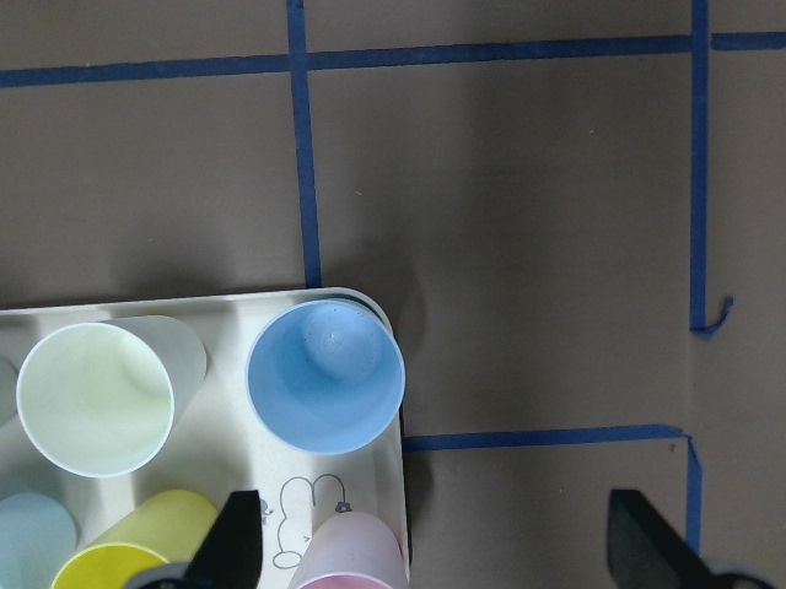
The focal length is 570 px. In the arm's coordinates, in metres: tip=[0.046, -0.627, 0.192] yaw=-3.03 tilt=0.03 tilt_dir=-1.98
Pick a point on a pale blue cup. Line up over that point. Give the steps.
Pale blue cup: at (37, 527)
Where the gripper would land: (413, 361)
Error right in the image ≈ -0.220 m
Error up in the image ≈ -0.084 m
Image right, in the arm's axes = (cos(yaw), sin(yaw)) = (cos(-3.03), sin(-3.03)) = (-0.994, -0.111)
Image up, in the arm's axes = (-sin(yaw), cos(yaw)) = (0.111, -0.994)
Move = error right × image right + error up × image up = -0.220 × (-0.994, -0.111) + (-0.084) × (0.111, -0.994) = (0.209, 0.108) m
Target = tip + move = (0.046, -0.627) + (0.209, 0.108) = (0.255, -0.519) m
Length of the move = √(0.209² + 0.108²) = 0.235 m
Lined up before the move (within 0.02 m)? 0.235 ≥ 0.02, so no
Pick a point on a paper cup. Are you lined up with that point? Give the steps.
Paper cup: at (105, 387)
Where the gripper would land: (413, 361)
Error right in the image ≈ -0.174 m
Error up in the image ≈ -0.003 m
Image right, in the arm's axes = (cos(yaw), sin(yaw)) = (cos(-3.03), sin(-3.03)) = (-0.994, -0.111)
Image up, in the arm's axes = (-sin(yaw), cos(yaw)) = (0.111, -0.994)
Move = error right × image right + error up × image up = -0.174 × (-0.994, -0.111) + (-0.003) × (0.111, -0.994) = (0.173, 0.022) m
Target = tip + move = (0.046, -0.627) + (0.173, 0.022) = (0.219, -0.605) m
Length of the move = √(0.173² + 0.022²) = 0.174 m
Lined up (within 0.02 m)? 0.174 ≥ 0.02, so no
